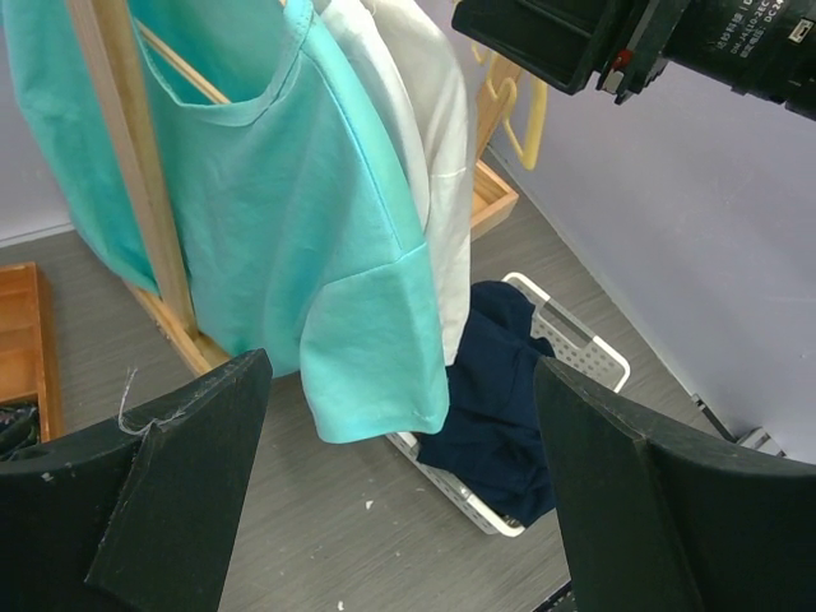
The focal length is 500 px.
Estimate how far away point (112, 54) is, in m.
0.28
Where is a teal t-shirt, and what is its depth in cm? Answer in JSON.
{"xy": [293, 217], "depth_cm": 32.2}
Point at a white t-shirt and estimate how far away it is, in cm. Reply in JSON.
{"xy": [434, 139], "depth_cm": 29.0}
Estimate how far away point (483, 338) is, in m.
0.49
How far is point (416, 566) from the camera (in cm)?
55.9
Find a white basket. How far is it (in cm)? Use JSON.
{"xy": [575, 338], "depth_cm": 69.3}
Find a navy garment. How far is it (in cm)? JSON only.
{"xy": [504, 394], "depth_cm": 49.1}
